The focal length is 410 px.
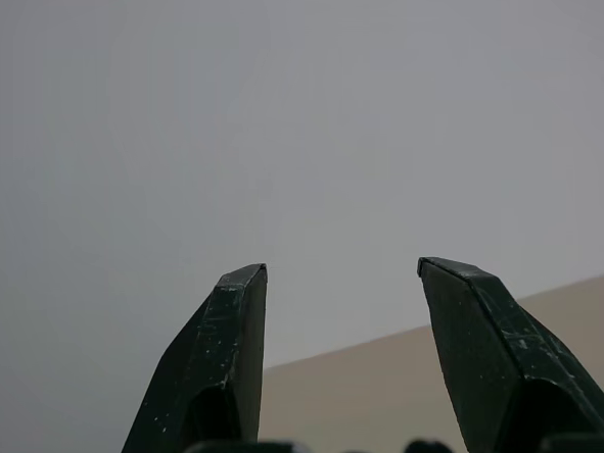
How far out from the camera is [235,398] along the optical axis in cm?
6.2

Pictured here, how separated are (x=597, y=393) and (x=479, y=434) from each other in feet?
0.07

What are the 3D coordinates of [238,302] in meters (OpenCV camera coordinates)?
(-0.011, 0.014, 0.073)

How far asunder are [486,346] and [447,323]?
0.059ft

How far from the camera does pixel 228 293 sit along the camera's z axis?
76 mm

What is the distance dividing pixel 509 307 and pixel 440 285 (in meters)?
0.02

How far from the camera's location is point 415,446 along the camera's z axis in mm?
54

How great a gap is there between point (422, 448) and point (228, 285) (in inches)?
1.72

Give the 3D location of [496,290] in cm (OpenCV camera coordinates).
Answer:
(3.7, 1.2, 7.6)

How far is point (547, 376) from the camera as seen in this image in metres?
0.06

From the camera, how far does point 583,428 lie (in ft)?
0.19

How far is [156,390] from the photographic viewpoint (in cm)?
6.1

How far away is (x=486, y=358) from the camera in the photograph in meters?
0.07

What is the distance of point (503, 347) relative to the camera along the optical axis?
2.52 inches

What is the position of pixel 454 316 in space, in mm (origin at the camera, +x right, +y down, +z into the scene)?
(31, 19, 83)

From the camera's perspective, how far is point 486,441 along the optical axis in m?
0.07
